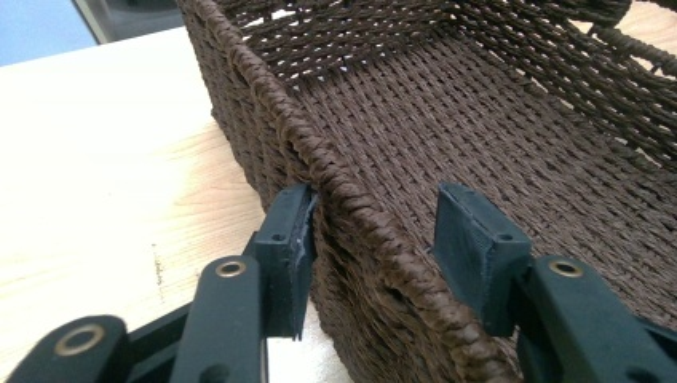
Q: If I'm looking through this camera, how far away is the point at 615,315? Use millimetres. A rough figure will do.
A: 56
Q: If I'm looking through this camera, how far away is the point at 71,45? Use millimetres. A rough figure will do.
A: 1162
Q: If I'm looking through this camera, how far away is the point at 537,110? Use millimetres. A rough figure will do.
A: 271
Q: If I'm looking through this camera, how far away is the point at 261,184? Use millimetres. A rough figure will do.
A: 207
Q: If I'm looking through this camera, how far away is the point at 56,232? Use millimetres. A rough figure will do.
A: 217
